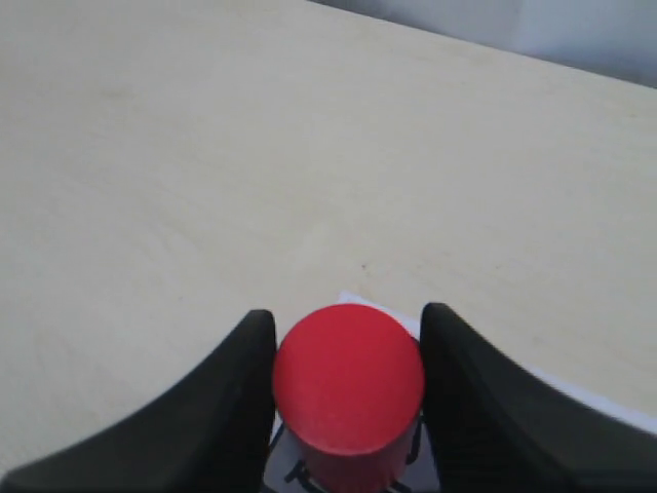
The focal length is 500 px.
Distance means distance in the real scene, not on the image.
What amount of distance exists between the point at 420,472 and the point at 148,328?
10.7 cm

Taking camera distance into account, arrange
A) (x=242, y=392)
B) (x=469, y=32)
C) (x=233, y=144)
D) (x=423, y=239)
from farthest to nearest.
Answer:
(x=469, y=32) > (x=233, y=144) > (x=423, y=239) > (x=242, y=392)

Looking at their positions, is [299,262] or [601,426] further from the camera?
[299,262]

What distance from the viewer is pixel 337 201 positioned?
21.6 centimetres

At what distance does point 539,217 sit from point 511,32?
11.3cm

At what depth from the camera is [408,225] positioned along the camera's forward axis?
8.08 inches

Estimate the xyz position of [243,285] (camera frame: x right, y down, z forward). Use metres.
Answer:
(-0.032, 0.023, 0.196)

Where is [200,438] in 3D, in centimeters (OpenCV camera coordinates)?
(-1.6, 2.7, 6.5)

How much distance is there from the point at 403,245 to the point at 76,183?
0.15 metres

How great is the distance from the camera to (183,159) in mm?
240

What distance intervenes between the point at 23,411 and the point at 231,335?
0.12m

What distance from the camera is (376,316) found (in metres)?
0.12

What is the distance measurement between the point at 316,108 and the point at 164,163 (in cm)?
7.8

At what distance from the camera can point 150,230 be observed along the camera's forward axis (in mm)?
216

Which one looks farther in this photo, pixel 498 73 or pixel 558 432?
pixel 498 73

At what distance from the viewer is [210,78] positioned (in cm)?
27.5

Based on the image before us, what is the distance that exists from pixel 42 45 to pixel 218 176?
0.17 meters

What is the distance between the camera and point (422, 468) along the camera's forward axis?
0.499 ft

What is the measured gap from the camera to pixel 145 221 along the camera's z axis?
0.719 ft

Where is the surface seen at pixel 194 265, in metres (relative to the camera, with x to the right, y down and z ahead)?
(-0.053, 0.016, 0.203)

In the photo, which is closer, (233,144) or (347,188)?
(347,188)

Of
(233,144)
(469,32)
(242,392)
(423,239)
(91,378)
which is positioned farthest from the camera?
(469,32)

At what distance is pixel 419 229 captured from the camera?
20.4 cm
